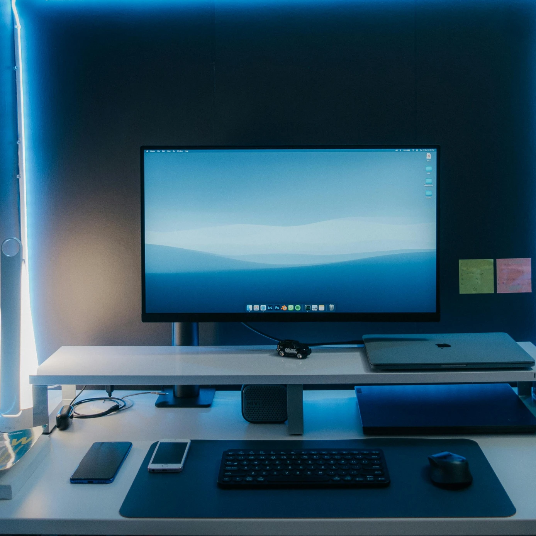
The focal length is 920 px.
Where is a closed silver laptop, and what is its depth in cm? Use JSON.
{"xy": [445, 351], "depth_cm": 176.6}
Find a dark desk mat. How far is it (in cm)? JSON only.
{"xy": [318, 503], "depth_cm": 146.3}
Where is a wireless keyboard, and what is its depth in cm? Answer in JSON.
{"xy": [304, 467], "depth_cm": 155.1}
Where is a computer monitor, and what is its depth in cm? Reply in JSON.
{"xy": [290, 234], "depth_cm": 178.8}
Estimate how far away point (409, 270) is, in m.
1.796
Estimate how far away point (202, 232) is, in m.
1.784
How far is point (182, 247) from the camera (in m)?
1.786
